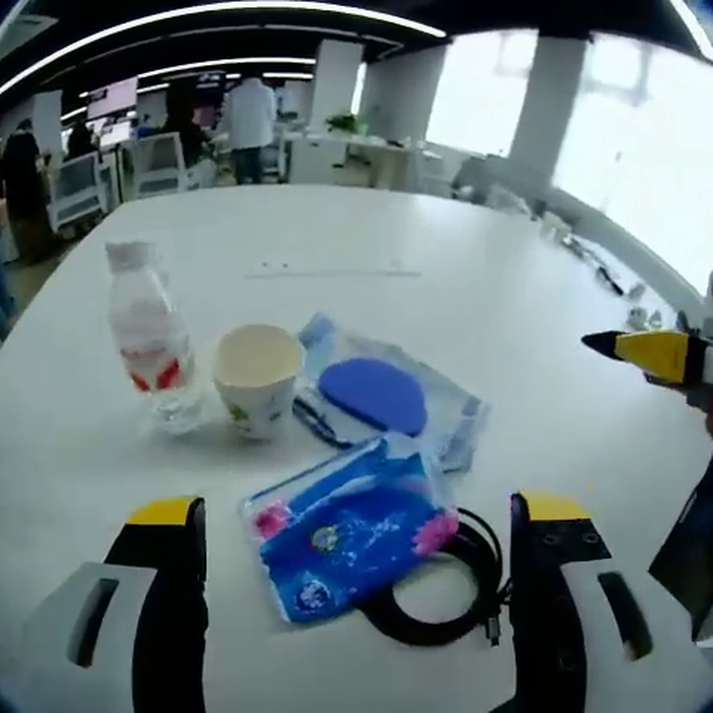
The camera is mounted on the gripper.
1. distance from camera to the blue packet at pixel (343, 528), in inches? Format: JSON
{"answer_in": 7.6}
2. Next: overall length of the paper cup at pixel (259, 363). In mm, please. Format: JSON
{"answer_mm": 88}
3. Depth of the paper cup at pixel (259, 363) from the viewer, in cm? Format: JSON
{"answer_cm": 22.4}
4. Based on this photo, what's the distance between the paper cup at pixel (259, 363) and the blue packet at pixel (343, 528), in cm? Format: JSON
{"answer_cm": 13.1}
